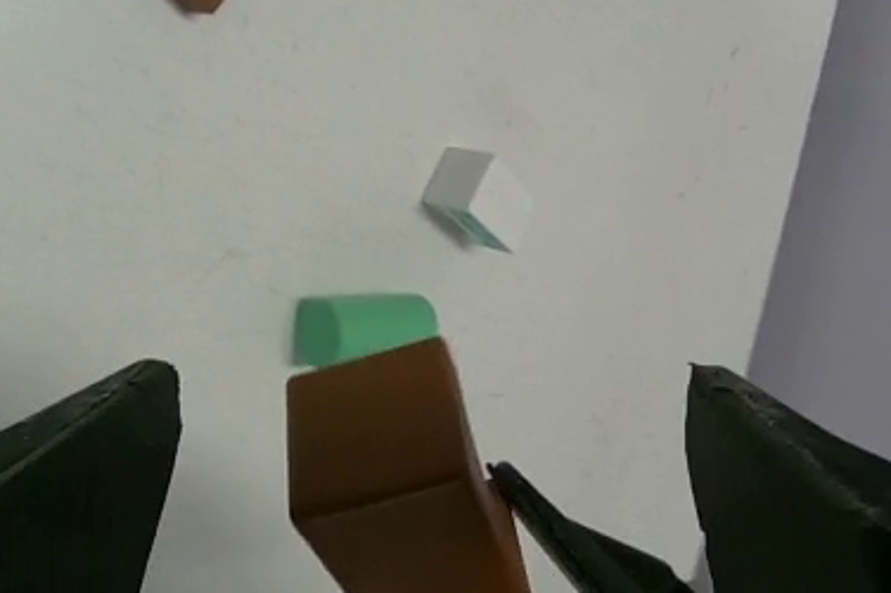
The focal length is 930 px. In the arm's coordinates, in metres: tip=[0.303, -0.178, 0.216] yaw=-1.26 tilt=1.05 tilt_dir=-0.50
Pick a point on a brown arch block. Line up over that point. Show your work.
Brown arch block: at (396, 508)
Spot straight below the gripper: (390, 373)
Offset right in the picture ≈ -0.008 m
Offset up in the picture ≈ -0.018 m
Picture right, in the arm's axes = (cos(yaw), sin(yaw)) = (cos(-1.26), sin(-1.26)) = (0.306, -0.952)
Picture up, in the arm's axes = (-sin(yaw), cos(yaw)) = (0.952, 0.306)
Move = offset right * picture right + offset up * picture up = -0.008 * (0.306, -0.952) + (-0.018) * (0.952, 0.306) = (-0.020, 0.002) m
Goal = tip + move = (0.303, -0.178) + (-0.020, 0.002) = (0.283, -0.176) m
Length of the move = sqrt((-0.020)^2 + 0.002^2) = 0.02010 m
Already lined up (within 0.02 m)? 0.02010 >= 0.02, so no
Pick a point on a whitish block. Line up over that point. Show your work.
Whitish block: at (475, 193)
Spot straight below the gripper: (390, 373)
Offset right in the picture ≈ 0.222 m
Offset up in the picture ≈ -0.012 m, after correcting for the viewing angle (in raw pixels, the point is above the landing spot)
Picture right, in the arm's axes = (cos(yaw), sin(yaw)) = (cos(-1.26), sin(-1.26)) = (0.306, -0.952)
Picture up, in the arm's axes = (-sin(yaw), cos(yaw)) = (0.952, 0.306)
Move = offset right * picture right + offset up * picture up = 0.222 * (0.306, -0.952) + (-0.012) * (0.952, 0.306) = (0.057, -0.215) m
Goal = tip + move = (0.303, -0.178) + (0.057, -0.215) = (0.360, -0.393) m
Length of the move = sqrt(0.057^2 + (-0.215)^2) = 0.222 m
Already lined up (within 0.02 m)? 0.222 >= 0.02, so no
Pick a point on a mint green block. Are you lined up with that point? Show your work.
Mint green block: at (344, 328)
Spot straight below the gripper: (390, 373)
Offset right in the picture ≈ 0.153 m, after correcting for the viewing angle (in raw pixels, the point is left of the landing spot)
Offset up in the picture ≈ -0.063 m, after correcting for the viewing angle (in raw pixels, the point is above the landing spot)
Picture right, in the arm's axes = (cos(yaw), sin(yaw)) = (cos(-1.26), sin(-1.26)) = (0.306, -0.952)
Picture up, in the arm's axes = (-sin(yaw), cos(yaw)) = (0.952, 0.306)
Move = offset right * picture right + offset up * picture up = 0.153 * (0.306, -0.952) + (-0.063) * (0.952, 0.306) = (-0.013, -0.165) m
Goal = tip + move = (0.303, -0.178) + (-0.013, -0.165) = (0.290, -0.343) m
Length of the move = sqrt((-0.013)^2 + (-0.165)^2) = 0.166 m
Lined up (within 0.02 m)? 0.166 >= 0.02, so no
